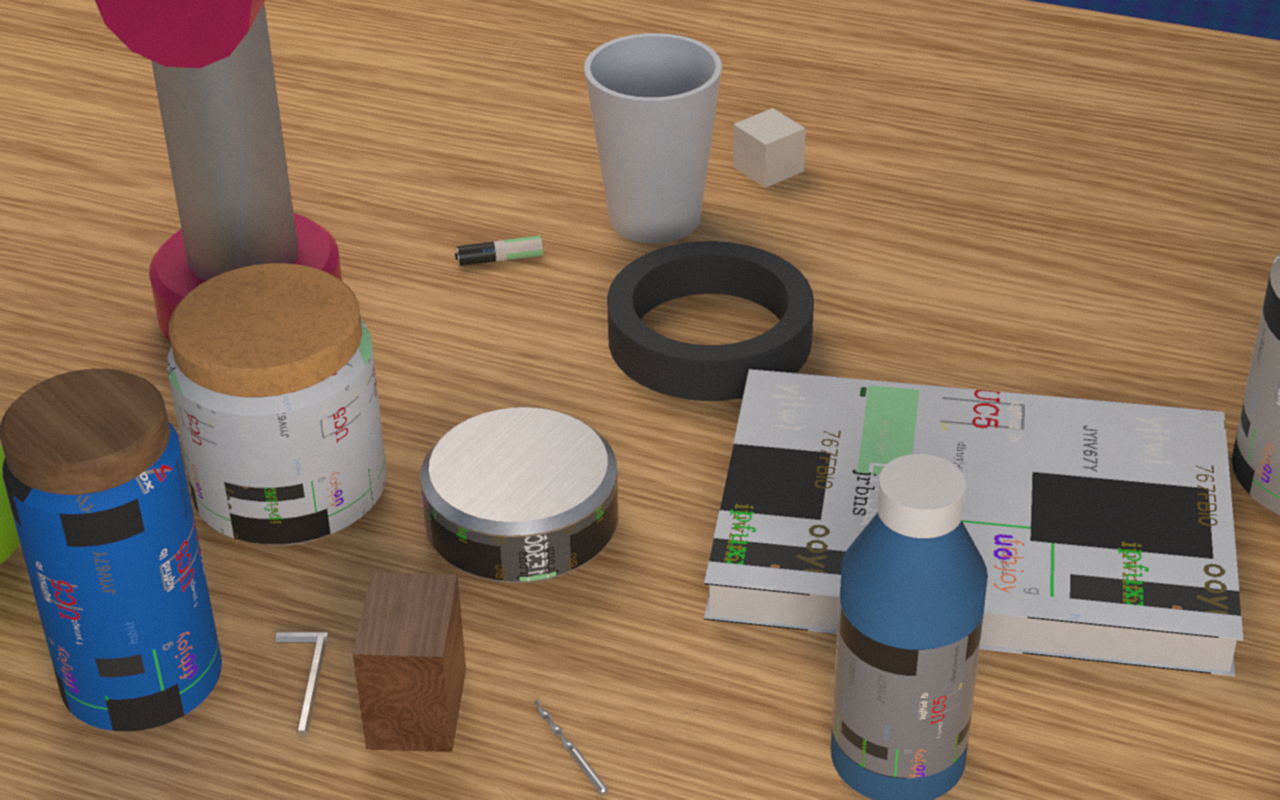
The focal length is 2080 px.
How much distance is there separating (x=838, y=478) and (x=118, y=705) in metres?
0.32

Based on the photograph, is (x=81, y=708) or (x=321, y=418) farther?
(x=321, y=418)

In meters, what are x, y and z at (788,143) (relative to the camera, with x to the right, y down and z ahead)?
(0.080, -0.139, 1.126)

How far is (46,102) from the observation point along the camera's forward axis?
1218 millimetres

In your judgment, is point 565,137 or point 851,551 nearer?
point 851,551

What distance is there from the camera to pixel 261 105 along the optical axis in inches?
37.71

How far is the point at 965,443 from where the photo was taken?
3.034ft

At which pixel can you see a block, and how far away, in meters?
(410,662), 0.783 meters

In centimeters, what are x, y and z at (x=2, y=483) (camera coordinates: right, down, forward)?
(-26.7, 3.5, 87.1)

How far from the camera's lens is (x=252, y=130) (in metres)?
0.96

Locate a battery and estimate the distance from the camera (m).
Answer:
[499, 250], 1.074 m

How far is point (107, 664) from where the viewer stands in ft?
2.60

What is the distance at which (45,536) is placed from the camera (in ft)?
2.48

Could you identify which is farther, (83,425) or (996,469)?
(996,469)

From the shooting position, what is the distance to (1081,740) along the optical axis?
813 mm

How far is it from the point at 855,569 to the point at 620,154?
1.235 feet

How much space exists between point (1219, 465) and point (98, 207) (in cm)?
60.3

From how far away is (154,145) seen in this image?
1.18 m

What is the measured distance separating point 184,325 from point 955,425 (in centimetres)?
34.1
